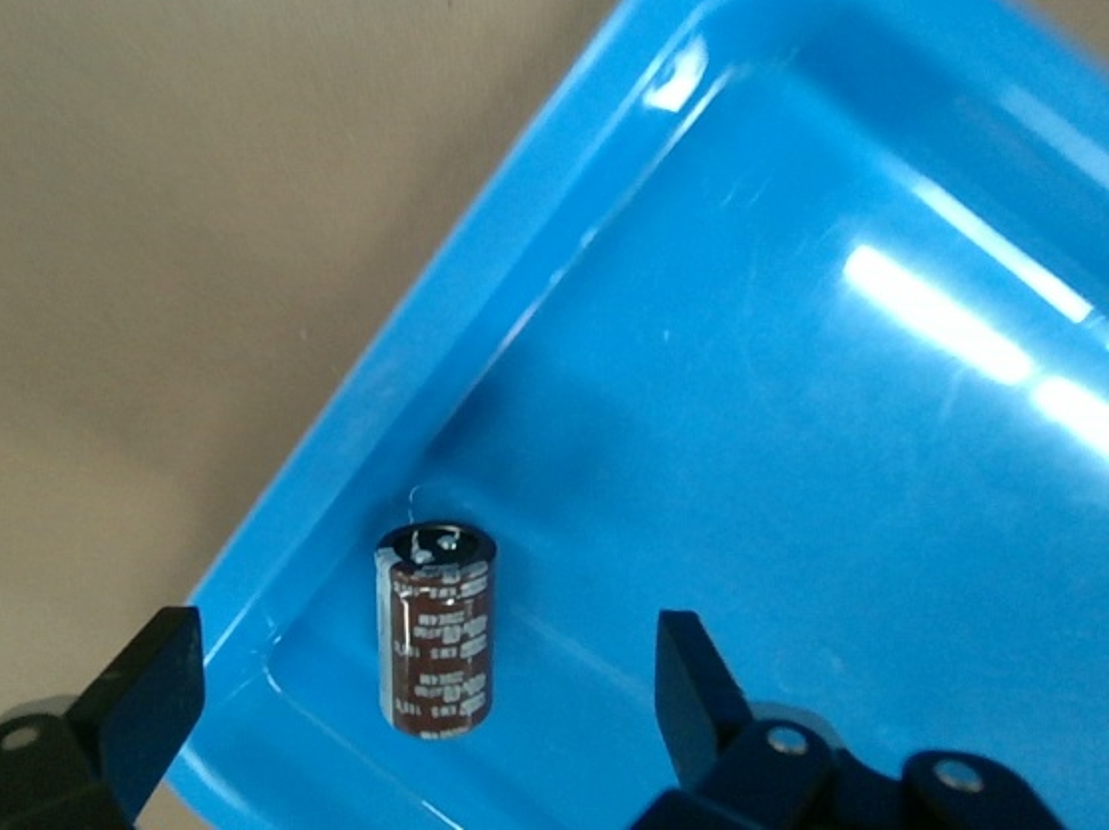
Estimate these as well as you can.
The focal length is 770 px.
Prompt: The dark brown electrolytic capacitor at (439, 651): how wide in mm?
Response: Approximately 27 mm.

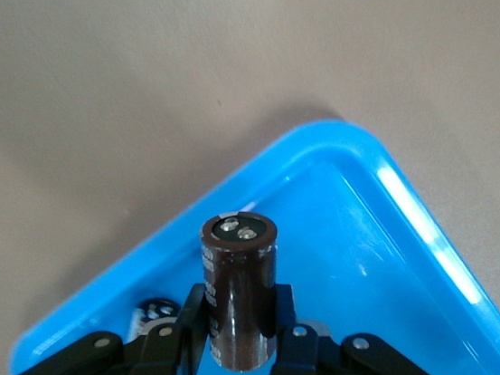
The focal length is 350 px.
Prompt: The dark cylindrical capacitor at (238, 293): how wide in mm?
Response: Approximately 28 mm.

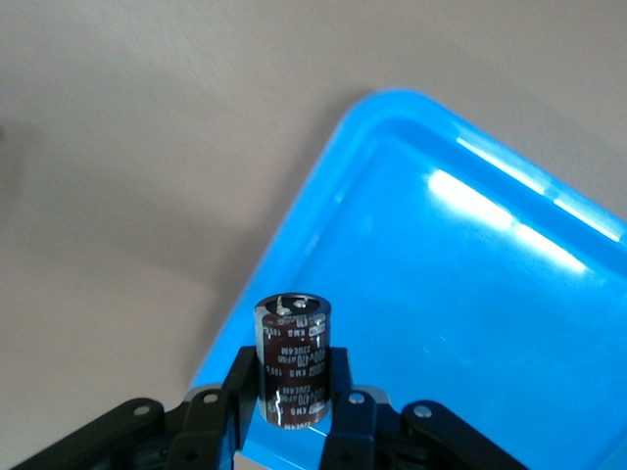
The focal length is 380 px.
Prompt: The electrolytic capacitor at (293, 343): how wide in mm?
Response: Approximately 27 mm.

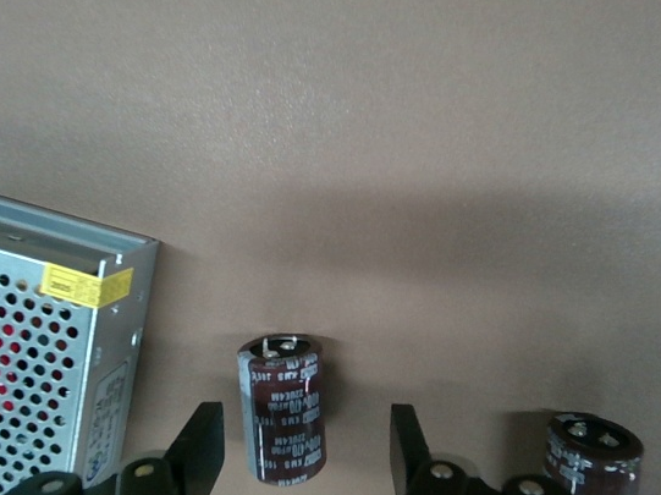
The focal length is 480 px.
Prompt: The dark electrolytic capacitor at (284, 410): how wide in mm?
Response: Approximately 27 mm.

